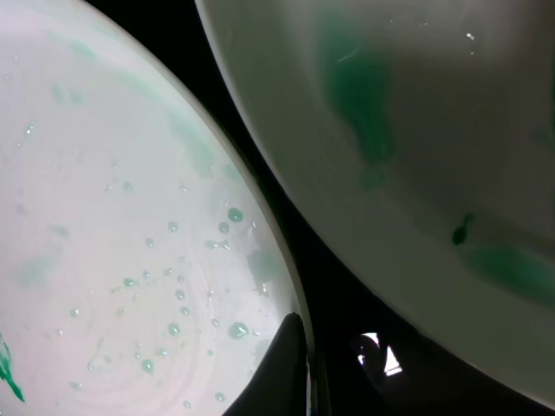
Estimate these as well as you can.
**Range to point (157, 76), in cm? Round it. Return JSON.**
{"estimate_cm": 9}

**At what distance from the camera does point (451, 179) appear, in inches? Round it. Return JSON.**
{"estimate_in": 3}

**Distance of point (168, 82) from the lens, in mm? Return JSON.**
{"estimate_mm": 86}

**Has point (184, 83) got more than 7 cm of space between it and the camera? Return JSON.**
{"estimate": true}

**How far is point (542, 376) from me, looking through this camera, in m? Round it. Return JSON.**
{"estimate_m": 0.07}

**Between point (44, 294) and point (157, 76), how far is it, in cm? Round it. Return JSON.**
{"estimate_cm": 9}

